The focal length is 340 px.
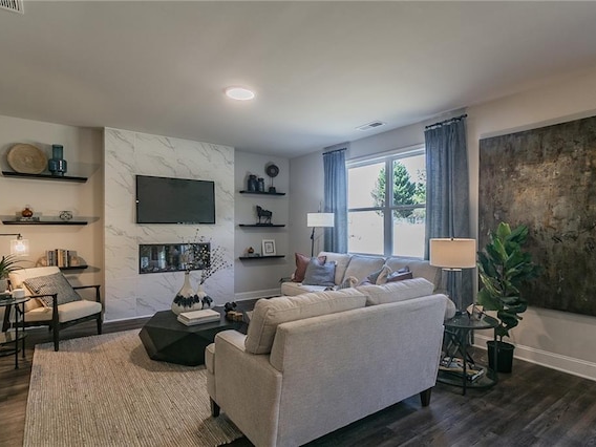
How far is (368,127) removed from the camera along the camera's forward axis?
4771 millimetres

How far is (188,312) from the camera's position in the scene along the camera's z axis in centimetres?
352

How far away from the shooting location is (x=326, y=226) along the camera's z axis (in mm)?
5391

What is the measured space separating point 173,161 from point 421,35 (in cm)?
415

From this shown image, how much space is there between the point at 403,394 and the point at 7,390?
314 cm

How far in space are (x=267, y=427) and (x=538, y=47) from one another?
328cm

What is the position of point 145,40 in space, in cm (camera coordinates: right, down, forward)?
(-113, -136, 248)

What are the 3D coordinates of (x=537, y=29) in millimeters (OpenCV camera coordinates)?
(1686, -1362, 2391)

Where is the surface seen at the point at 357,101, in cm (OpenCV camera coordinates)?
(66, -136, 375)

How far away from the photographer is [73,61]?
2792 mm

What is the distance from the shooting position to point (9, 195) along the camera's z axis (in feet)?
14.3

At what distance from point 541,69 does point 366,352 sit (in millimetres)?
2924

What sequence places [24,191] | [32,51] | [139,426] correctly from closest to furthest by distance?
1. [139,426]
2. [32,51]
3. [24,191]

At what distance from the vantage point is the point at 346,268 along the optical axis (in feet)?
16.1

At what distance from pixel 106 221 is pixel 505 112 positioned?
207 inches

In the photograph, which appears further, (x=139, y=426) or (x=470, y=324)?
(x=470, y=324)

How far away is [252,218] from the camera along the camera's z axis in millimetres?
6557

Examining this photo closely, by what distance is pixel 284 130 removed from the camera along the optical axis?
16.0 feet

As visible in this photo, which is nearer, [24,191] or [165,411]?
[165,411]

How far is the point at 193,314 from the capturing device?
3415mm

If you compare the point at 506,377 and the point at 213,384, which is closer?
the point at 213,384

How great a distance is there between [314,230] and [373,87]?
3.25 meters

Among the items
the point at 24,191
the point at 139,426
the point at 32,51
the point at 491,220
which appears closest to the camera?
the point at 139,426
